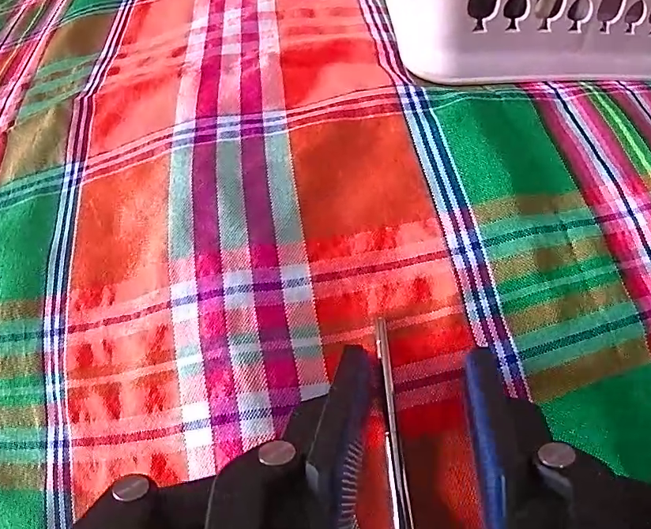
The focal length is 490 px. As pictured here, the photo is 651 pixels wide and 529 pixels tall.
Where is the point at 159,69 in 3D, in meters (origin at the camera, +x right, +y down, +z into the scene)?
(-0.079, -0.086, 0.201)

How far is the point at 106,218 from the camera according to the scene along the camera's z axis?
16.2cm

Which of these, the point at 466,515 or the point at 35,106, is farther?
the point at 35,106

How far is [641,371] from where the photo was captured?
116mm

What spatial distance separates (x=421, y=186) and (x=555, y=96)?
77 millimetres

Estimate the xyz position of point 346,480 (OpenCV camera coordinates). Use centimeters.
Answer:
(0.2, 3.7, 7.9)

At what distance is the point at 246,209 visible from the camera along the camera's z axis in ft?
0.51

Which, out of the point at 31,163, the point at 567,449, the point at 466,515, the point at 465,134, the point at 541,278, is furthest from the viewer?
the point at 31,163

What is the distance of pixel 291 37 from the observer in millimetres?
202

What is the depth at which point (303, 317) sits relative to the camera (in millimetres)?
137

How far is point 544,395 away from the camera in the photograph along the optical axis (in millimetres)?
118

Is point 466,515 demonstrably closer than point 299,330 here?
Yes

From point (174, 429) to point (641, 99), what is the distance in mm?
217

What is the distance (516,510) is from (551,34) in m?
0.18

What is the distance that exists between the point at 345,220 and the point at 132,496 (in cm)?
10.4

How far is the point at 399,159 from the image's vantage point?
16.1cm

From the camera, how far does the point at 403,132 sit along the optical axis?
0.545ft

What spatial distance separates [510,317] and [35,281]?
160 mm

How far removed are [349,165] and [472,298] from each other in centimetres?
6.1

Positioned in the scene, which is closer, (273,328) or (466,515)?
(466,515)

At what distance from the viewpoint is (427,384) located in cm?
12.5

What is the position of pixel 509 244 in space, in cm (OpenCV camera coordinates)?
(5.6, -0.6, 14.1)

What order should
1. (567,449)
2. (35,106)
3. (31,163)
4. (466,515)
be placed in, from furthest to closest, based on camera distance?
(35,106) > (31,163) > (466,515) > (567,449)
